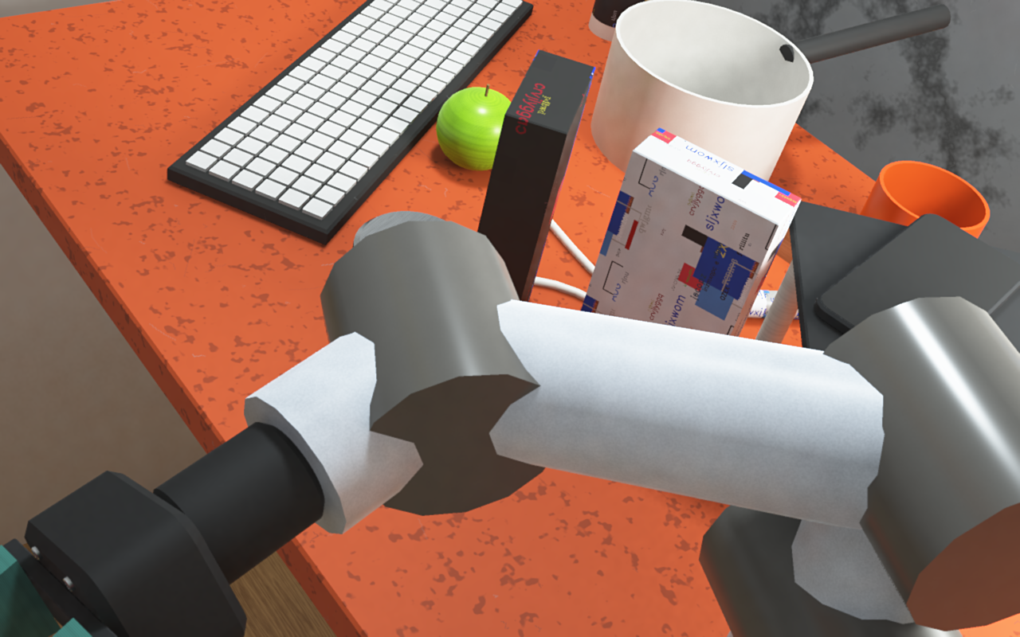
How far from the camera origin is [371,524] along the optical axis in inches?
26.87

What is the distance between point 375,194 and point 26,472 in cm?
82.8

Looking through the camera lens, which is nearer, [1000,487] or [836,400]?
[1000,487]

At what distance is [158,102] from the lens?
944mm

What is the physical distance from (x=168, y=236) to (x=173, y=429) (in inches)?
33.71

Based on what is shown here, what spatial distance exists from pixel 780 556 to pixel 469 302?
154 millimetres

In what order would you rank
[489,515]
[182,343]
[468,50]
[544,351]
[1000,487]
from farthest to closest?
1. [468,50]
2. [182,343]
3. [489,515]
4. [544,351]
5. [1000,487]

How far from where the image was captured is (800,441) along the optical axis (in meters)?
0.403

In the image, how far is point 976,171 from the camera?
1.313 metres

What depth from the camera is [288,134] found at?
918 mm

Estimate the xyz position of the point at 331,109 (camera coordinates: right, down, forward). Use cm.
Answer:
(-14.2, -16.7, 95.5)

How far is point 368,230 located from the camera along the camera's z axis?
2.698 feet

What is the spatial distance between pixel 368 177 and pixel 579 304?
0.188m

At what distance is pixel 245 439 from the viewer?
0.421 m

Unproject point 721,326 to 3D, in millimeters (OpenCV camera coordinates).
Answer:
(127, 5, 715)

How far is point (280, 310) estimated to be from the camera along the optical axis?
797mm

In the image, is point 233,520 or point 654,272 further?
point 654,272

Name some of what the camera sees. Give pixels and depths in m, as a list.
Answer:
- box (688, 240): 0.697 m
